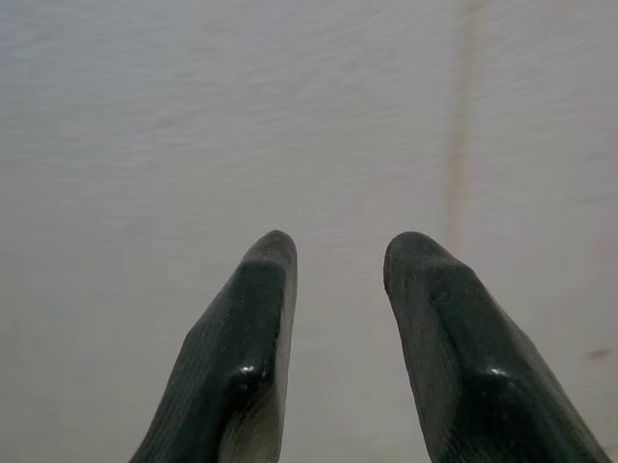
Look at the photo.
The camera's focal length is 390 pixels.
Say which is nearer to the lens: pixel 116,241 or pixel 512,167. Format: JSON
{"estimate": "pixel 512,167"}
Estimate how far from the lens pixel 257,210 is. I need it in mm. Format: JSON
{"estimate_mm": 238}
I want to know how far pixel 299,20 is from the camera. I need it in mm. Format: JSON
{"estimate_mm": 176}
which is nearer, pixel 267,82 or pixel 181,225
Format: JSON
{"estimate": "pixel 267,82"}
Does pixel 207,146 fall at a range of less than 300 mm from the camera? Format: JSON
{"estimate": true}
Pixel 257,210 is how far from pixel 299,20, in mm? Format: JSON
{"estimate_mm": 108}
